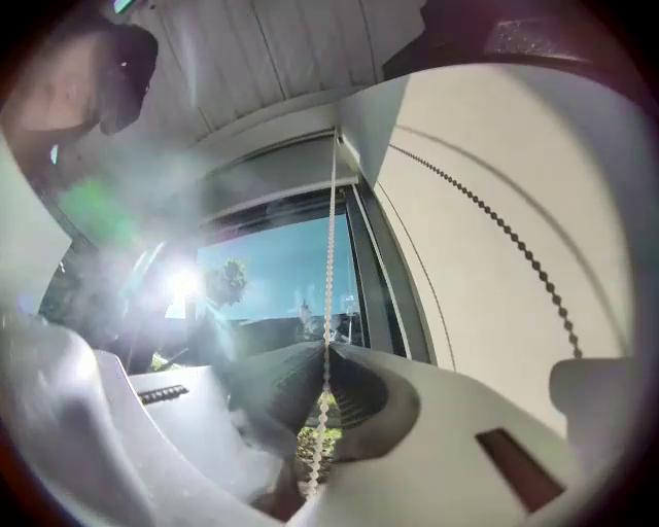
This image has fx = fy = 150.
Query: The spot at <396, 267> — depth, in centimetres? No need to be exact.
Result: Approx. 25cm
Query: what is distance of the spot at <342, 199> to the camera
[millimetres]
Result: Approx. 497mm
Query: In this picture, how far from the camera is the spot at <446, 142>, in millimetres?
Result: Approx. 89mm
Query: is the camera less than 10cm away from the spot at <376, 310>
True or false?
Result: False
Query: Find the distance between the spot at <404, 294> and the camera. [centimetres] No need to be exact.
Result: Approx. 22cm
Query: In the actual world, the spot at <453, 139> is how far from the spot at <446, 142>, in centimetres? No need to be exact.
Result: Approx. 1cm
